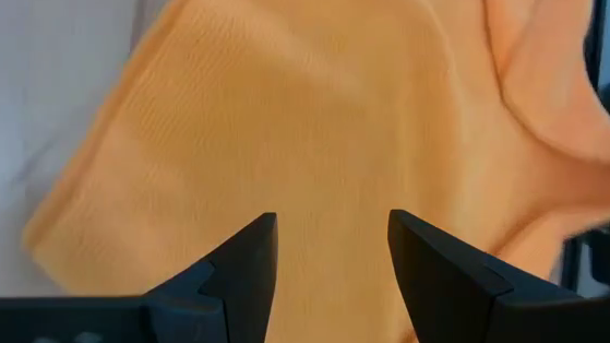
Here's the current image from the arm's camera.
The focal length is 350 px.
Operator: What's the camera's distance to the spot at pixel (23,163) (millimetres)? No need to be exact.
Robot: It's 114 millimeters away.
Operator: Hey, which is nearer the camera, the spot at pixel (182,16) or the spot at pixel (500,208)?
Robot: The spot at pixel (182,16) sits closer.
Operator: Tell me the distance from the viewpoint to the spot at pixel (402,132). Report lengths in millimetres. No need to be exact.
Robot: The spot at pixel (402,132) sits about 178 millimeters away.
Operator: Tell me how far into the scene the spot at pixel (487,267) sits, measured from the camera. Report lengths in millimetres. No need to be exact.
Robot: The camera is 69 millimeters from the spot at pixel (487,267).
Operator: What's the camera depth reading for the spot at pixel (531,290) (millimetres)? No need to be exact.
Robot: About 60 millimeters from the camera.
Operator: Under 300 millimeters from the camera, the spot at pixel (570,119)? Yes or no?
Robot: Yes
